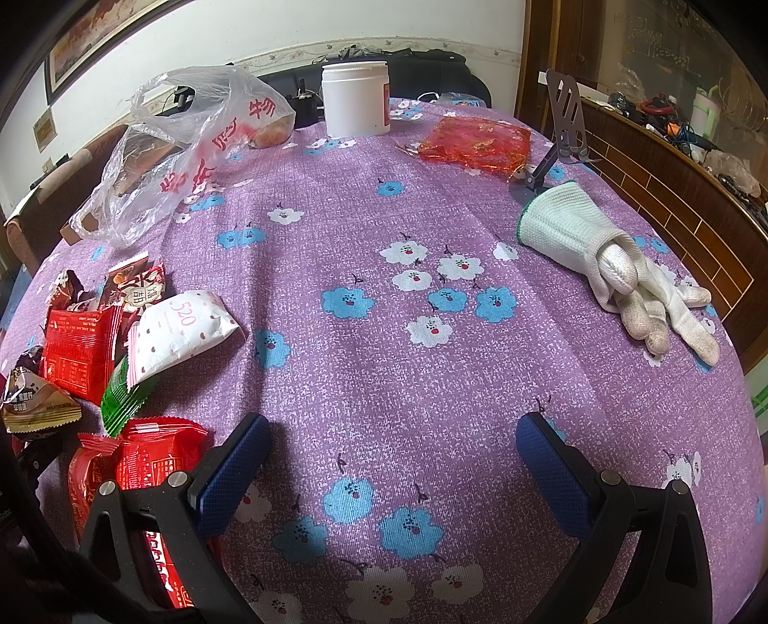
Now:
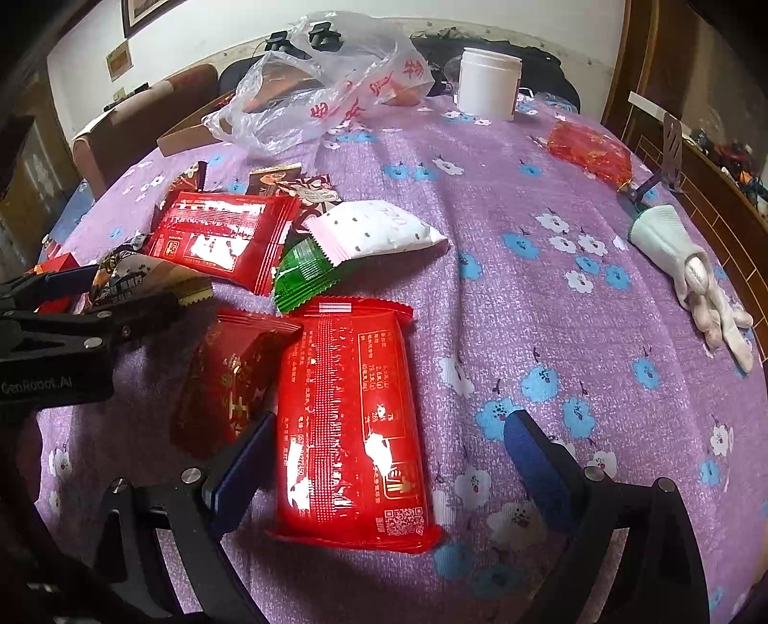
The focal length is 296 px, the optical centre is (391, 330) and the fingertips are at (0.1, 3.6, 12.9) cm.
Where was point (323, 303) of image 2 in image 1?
[136, 424]
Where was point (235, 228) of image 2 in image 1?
[82, 348]
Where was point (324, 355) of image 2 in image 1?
[134, 481]
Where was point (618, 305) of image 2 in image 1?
[494, 347]
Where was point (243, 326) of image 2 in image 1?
[91, 448]
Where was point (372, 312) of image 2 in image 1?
[165, 434]
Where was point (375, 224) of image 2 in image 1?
[164, 332]
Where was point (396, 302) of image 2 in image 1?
[189, 417]
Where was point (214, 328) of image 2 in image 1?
[75, 452]
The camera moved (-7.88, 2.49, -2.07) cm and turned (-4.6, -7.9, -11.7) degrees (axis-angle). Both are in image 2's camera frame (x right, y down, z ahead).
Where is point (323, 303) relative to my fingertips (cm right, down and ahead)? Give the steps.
Same point in image 1: (136, 424)
Lens distortion: too large to triangulate
Depth by eye ≈ 13.2 cm
Right of the camera = (x - centre x) × depth / focal length = (323 - 391) × 13.2 / 296 = -3.0 cm
Down from the camera = (y - centre y) × depth / focal length = (303 - 330) × 13.2 / 296 = -1.2 cm
Offset = (right, down, depth) - fingertips = (-3.0, -1.2, 13.2) - (0.1, 3.6, 12.9) = (-3.1, -4.8, 0.3) cm
Between the fingers? no
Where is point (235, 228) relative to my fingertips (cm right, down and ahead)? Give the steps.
Same point in image 1: (82, 348)
Lens distortion: too large to triangulate
Depth by eye ≈ 14.8 cm
Right of the camera ≈ -9.1 cm
Down from the camera ≈ -6.0 cm
Offset = (right, down, depth) - fingertips = (-9.1, -6.0, 14.8) - (0.1, 3.6, 12.9) = (-9.2, -9.6, 1.9) cm
Between the fingers? no
